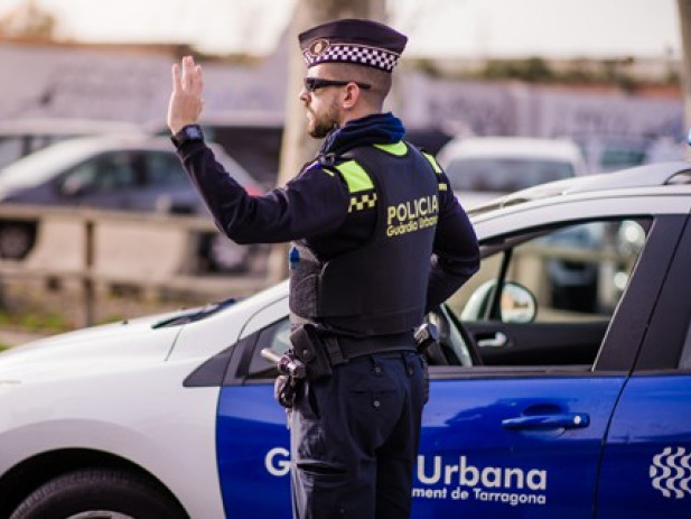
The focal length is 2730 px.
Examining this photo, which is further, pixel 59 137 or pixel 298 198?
pixel 59 137

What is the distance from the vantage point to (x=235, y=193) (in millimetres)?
6398

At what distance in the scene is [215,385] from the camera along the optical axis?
8.27 meters

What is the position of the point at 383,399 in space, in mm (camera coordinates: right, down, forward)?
(97, 355, 6934)

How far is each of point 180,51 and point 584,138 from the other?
10006 millimetres

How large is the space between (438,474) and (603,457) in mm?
510

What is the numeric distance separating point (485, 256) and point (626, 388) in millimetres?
967

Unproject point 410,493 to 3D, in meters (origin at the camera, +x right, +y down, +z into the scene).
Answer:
(0.17, 0.62, 7.27)

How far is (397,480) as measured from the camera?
283 inches

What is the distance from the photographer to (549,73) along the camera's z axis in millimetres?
67819

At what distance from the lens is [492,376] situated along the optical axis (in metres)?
8.04

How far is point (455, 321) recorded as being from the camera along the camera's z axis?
29.5 feet

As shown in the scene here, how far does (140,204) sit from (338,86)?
27516 mm

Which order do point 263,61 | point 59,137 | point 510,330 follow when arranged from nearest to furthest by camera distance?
point 510,330 < point 59,137 < point 263,61

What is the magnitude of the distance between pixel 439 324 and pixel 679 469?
1423mm

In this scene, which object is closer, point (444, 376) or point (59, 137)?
point (444, 376)

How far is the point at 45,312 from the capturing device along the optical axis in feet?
81.5

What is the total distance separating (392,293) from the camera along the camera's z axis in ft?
23.0

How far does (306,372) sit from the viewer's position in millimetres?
6902

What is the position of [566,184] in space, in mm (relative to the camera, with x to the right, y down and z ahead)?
(720, -245, 8931)

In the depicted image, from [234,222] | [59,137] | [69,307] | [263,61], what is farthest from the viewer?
[263,61]

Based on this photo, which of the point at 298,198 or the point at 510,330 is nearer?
the point at 298,198

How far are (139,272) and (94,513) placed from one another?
2044cm
